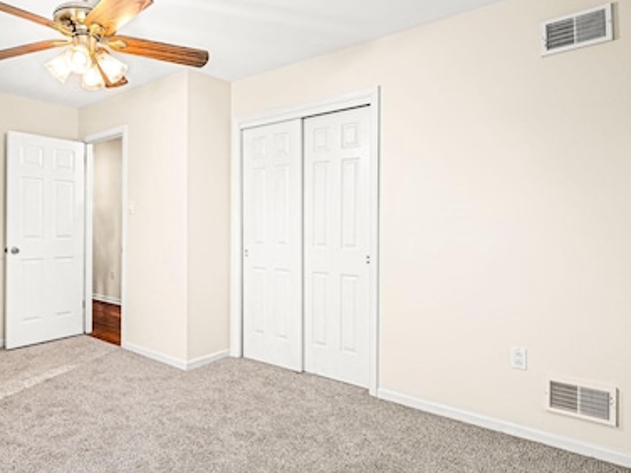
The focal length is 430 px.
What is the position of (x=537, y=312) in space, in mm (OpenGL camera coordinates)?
(1189, -418, -2702)

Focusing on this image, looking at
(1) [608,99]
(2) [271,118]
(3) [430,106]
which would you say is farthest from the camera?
(2) [271,118]

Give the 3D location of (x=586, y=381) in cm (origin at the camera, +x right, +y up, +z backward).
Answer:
(136, -75, -259)

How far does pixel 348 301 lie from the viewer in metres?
3.49

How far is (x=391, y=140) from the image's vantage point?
10.4ft

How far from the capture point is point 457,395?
2.95 meters

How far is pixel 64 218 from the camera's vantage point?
4.19 meters

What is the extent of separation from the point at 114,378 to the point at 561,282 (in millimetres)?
3048

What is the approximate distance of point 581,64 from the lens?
2.56 metres

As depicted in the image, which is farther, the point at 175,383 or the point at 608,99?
the point at 175,383

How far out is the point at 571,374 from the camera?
2630mm

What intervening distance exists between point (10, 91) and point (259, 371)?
355cm

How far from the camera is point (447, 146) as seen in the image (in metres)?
2.95

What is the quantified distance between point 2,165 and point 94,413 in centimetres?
277

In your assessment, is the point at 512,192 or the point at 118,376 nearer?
the point at 512,192

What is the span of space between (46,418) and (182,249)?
160 cm

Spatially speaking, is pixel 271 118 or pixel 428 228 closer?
pixel 428 228

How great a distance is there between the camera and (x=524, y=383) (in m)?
2.75

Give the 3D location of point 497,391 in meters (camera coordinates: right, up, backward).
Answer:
(1.02, -0.91, -2.82)

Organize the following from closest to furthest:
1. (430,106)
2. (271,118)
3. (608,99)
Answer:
(608,99), (430,106), (271,118)

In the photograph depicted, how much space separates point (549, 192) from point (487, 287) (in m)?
0.63

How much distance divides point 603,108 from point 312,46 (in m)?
1.79

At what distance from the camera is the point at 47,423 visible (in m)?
2.41
